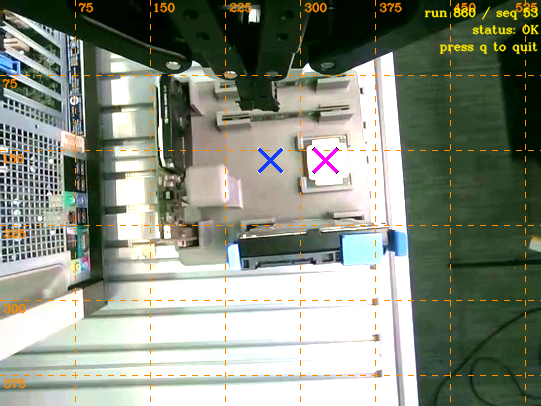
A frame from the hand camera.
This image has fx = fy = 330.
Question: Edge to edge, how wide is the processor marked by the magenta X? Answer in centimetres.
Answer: 4.3

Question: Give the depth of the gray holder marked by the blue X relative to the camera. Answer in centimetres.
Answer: 37.0

